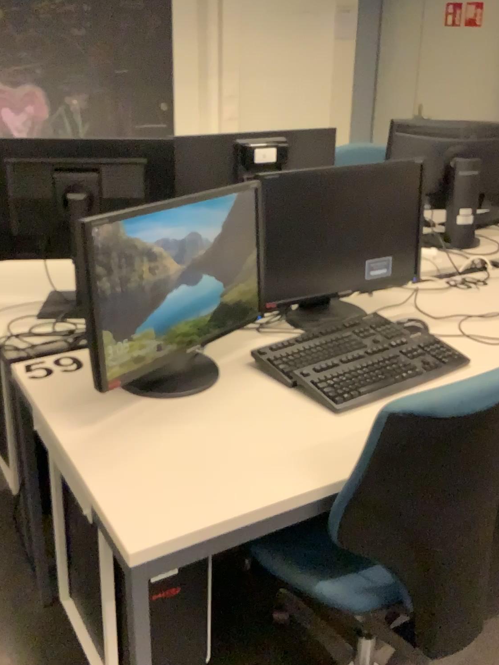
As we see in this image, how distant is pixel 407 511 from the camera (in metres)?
1.28

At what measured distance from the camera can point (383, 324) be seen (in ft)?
6.46

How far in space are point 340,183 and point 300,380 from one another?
22.8 inches

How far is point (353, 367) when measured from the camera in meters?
1.72

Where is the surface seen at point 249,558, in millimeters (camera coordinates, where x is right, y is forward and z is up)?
(1, 1681, -517)

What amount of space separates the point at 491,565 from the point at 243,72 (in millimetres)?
3713

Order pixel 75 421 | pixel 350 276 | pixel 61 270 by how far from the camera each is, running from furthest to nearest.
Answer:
1. pixel 61 270
2. pixel 350 276
3. pixel 75 421

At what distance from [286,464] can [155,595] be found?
443 millimetres

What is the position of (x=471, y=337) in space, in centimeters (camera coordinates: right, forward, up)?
(61, 198, -1)

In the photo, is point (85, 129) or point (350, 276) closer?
point (350, 276)

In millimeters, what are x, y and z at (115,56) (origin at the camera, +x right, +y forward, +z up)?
(-848, 4498, 1751)

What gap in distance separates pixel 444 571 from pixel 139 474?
59 centimetres

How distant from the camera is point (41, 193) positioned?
2031 mm

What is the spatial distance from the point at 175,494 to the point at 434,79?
13.3 ft

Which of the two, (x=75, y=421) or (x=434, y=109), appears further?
(x=434, y=109)

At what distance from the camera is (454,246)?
2772 millimetres

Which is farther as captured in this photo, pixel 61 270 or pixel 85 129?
pixel 85 129

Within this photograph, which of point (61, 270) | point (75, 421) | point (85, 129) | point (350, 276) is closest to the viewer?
point (75, 421)

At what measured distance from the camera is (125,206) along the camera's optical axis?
1.93m

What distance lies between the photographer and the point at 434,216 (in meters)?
2.69

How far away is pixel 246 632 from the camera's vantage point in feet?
6.42

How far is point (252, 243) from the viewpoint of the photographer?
5.92 ft

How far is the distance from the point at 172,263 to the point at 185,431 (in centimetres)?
37
